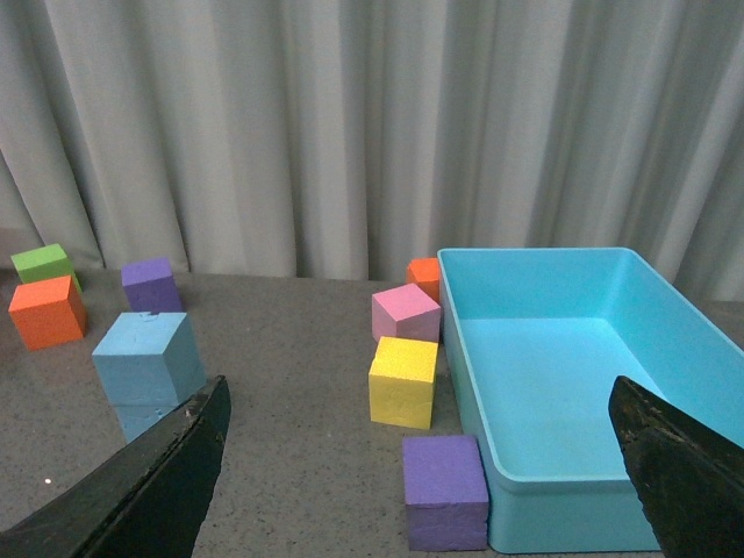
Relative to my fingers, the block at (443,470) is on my right.
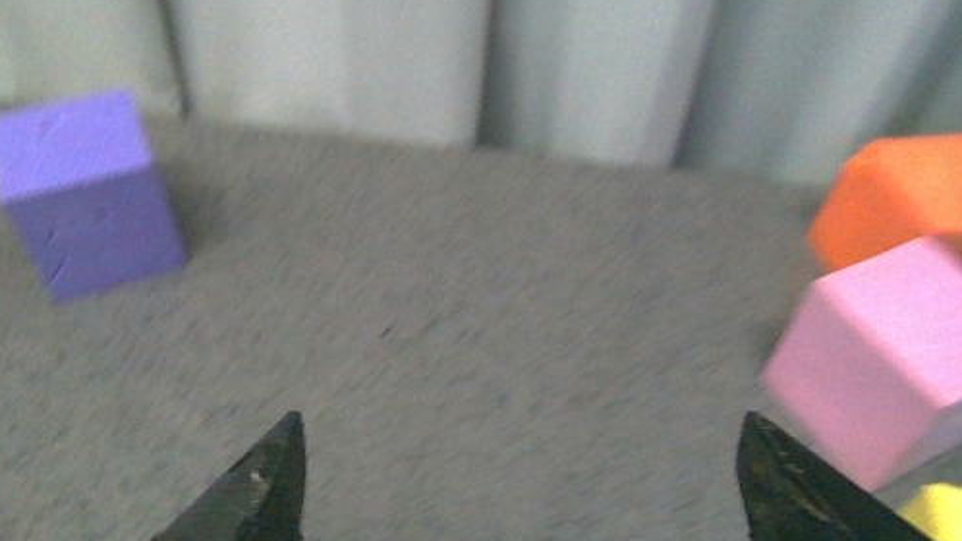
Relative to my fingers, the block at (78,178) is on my left.
